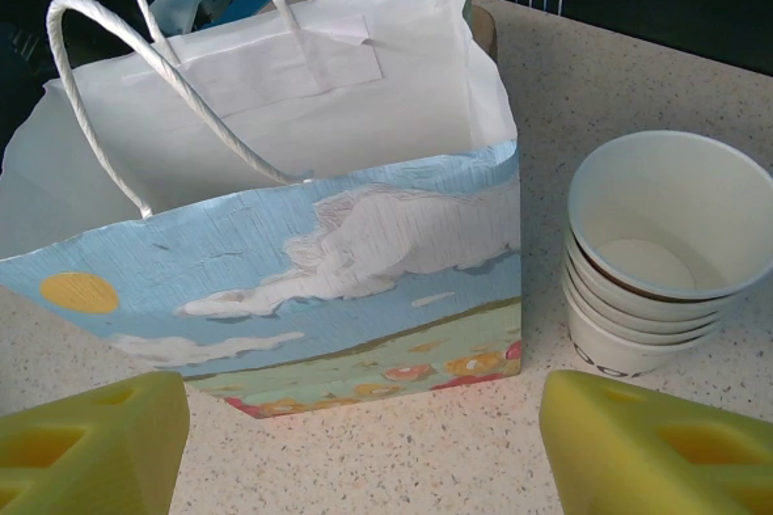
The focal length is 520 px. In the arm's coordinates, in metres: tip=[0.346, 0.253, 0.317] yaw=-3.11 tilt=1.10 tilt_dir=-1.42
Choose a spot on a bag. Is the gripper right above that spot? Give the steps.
Bag: pixel (349, 275)
Spot straight below the gripper: below the picture
Offset right in the picture ≈ -0.027 m
Offset up in the picture ≈ 0.075 m
Picture right, in the arm's axes = (cos(yaw), sin(yaw)) = (cos(-3.11), sin(-3.11)) = (-1.000, -0.032)
Picture up, in the arm's axes = (-sin(yaw), cos(yaw)) = (0.032, -1.000)
Move = offset right * picture right + offset up * picture up = -0.027 * (-1.000, -0.032) + 0.075 * (0.032, -1.000) = (0.029, -0.074) m
New position = tip + move = (0.346, 0.253) + (0.029, -0.074) = (0.375, 0.179) m
Length of the move = sqrt(0.029^2 + (-0.074)^2) = 0.079 m
Lined up (within 0.02 m)? 0.079 >= 0.02, so no
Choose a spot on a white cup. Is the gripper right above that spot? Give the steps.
White cup: pixel (672, 207)
Spot straight below the gripper: below the picture
Offset right in the picture ≈ 0.135 m
Offset up in the picture ≈ 0.135 m
Picture right, in the arm's axes = (cos(yaw), sin(yaw)) = (cos(-3.11), sin(-3.11)) = (-1.000, -0.032)
Picture up, in the arm's axes = (-sin(yaw), cos(yaw)) = (0.032, -1.000)
Move = offset right * picture right + offset up * picture up = 0.135 * (-1.000, -0.032) + 0.135 * (0.032, -1.000) = (-0.131, -0.139) m
New position = tip + move = (0.346, 0.253) + (-0.131, -0.139) = (0.215, 0.114) m
Length of the move = sqrt((-0.131)^2 + (-0.139)^2) = 0.191 m
Lined up (within 0.02 m)? 0.191 >= 0.02, so no
